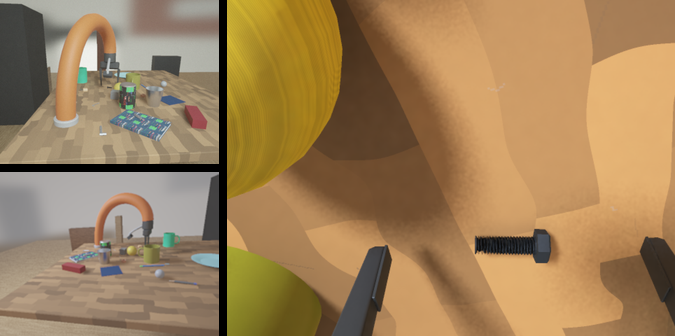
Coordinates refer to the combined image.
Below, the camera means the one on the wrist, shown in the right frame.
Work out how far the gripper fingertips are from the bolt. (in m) about 0.016 m
